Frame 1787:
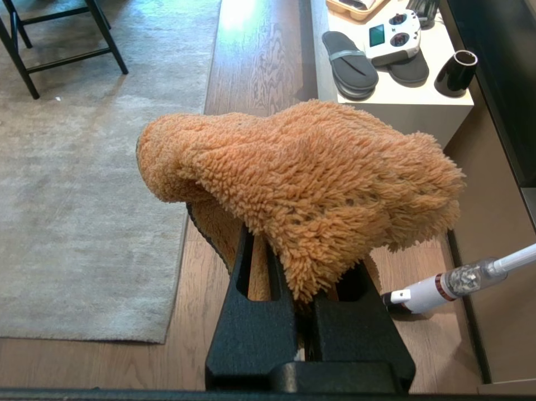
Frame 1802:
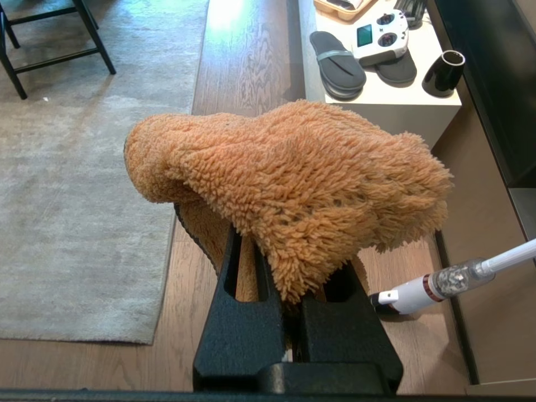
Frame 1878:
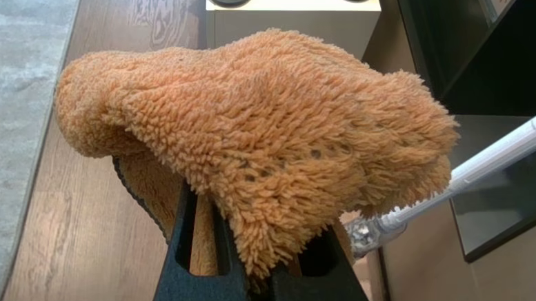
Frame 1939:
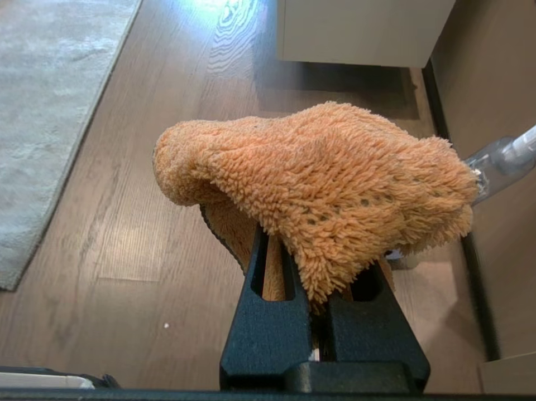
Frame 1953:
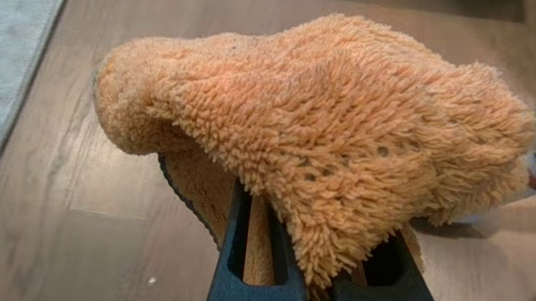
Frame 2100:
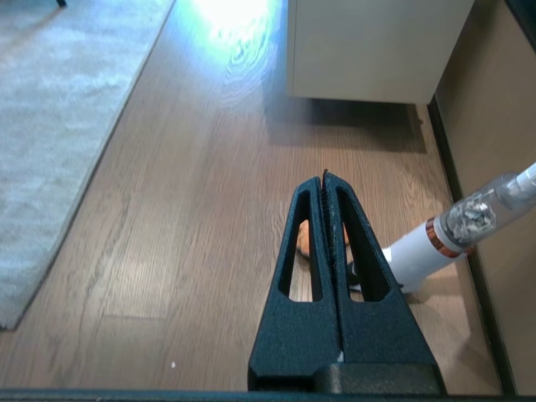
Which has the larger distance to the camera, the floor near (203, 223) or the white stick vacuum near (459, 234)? floor
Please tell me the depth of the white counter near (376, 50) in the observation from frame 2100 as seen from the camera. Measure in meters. 0.82
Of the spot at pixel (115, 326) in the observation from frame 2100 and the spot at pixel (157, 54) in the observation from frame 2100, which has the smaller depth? spot at pixel (115, 326) in the observation from frame 2100
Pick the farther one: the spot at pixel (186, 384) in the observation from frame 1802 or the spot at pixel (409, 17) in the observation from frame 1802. spot at pixel (409, 17) in the observation from frame 1802
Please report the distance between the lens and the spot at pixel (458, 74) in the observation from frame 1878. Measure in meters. 0.84
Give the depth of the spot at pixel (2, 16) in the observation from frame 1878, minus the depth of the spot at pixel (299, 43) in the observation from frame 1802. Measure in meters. -0.38
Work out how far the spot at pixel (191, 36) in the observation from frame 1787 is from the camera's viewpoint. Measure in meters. 1.77
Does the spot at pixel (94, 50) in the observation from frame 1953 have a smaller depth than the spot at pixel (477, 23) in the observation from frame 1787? Yes
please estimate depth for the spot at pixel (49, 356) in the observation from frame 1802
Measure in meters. 1.00
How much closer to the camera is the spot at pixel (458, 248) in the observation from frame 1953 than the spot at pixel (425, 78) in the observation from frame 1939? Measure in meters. 0.29
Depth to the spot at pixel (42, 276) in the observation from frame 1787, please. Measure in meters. 1.14
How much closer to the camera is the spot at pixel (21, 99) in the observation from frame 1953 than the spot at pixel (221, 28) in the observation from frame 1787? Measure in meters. 0.98
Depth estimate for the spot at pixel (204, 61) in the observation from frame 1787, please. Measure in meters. 1.68
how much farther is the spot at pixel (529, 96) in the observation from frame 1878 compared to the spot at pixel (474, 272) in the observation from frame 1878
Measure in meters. 0.15
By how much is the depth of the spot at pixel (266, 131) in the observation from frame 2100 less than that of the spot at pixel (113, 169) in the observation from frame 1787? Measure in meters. 0.33
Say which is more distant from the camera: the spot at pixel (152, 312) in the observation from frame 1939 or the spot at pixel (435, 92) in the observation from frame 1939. spot at pixel (435, 92) in the observation from frame 1939
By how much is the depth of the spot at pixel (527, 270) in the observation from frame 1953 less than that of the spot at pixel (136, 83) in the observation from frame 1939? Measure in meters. 0.28
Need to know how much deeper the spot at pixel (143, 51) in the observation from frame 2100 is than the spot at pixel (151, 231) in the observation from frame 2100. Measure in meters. 0.40
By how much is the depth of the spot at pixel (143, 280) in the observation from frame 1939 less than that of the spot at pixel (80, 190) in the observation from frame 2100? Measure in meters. 0.17
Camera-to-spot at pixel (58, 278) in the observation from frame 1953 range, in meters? 0.72
